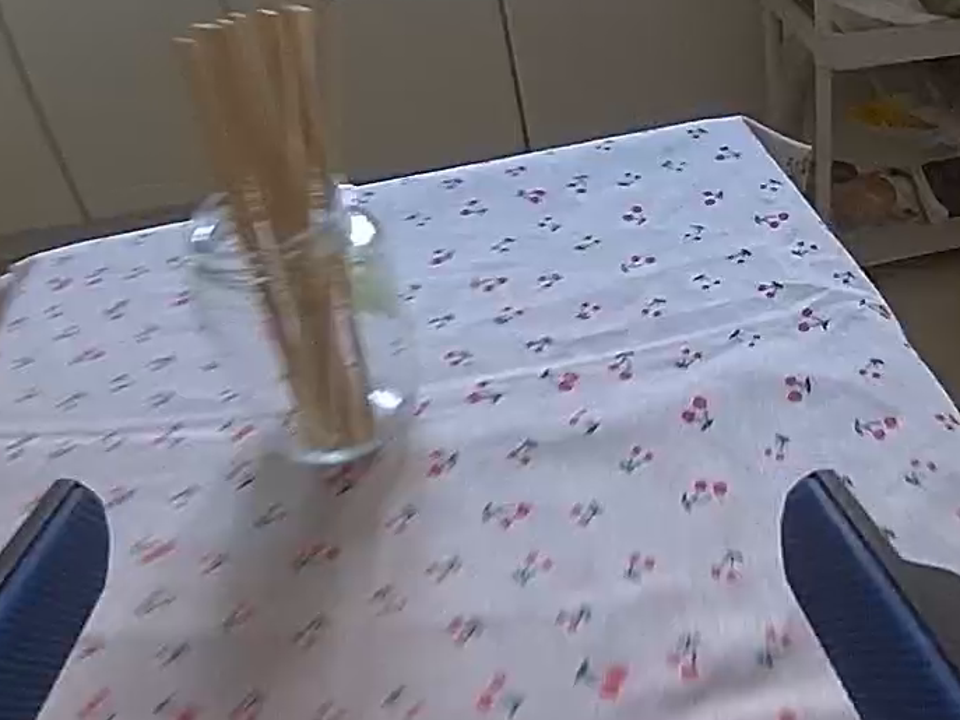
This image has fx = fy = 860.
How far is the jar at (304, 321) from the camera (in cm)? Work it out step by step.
Physical size ≈ 8.2 cm
Endpoints: (217, 350), (398, 292)
Size in the image = √((398 - 217)² + (350 - 292)²) = 190 px
Distance from the camera = focal length × physical size / size in the image = 860 × 8.2 / 190 = 37.1 cm
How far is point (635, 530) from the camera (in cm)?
31.6
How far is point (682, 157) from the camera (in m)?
0.512
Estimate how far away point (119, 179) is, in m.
1.312
